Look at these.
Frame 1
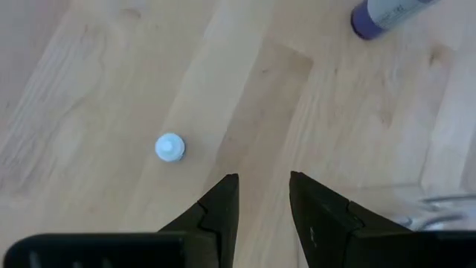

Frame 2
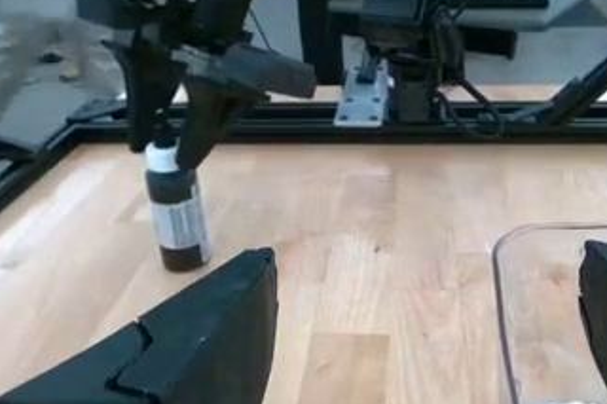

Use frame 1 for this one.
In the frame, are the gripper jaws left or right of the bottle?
left

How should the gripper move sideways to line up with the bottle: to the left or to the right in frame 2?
left

